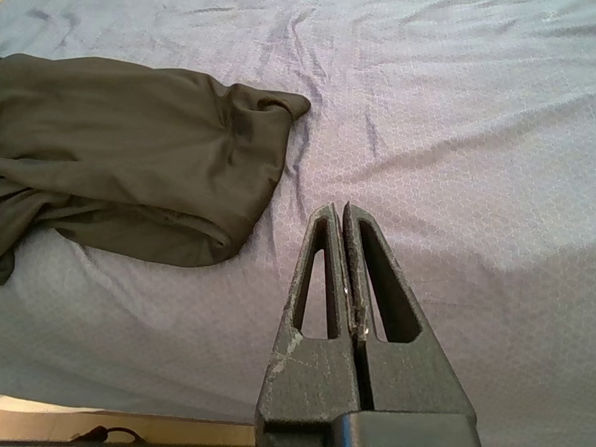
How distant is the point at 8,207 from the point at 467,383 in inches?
14.40

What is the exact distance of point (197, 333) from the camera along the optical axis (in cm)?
29.3

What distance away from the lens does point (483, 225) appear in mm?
307

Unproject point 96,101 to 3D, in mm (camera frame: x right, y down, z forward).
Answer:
(-194, -118, 391)

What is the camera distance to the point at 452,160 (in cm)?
35.6

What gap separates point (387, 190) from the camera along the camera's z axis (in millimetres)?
342

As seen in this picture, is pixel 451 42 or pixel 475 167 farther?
pixel 451 42

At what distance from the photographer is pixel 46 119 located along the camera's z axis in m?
0.38

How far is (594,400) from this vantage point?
252mm

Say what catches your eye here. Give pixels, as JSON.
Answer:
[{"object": "bunched dark cloth", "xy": [109, 156]}]

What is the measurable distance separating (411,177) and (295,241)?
119mm

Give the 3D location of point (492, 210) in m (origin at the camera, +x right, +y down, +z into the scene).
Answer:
(0.153, -0.010, 0.314)

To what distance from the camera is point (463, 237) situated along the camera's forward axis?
30.3 centimetres

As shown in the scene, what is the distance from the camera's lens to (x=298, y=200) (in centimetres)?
34.6

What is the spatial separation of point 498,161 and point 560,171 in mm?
48

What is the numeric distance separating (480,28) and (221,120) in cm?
36.6

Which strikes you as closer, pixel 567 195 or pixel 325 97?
pixel 567 195
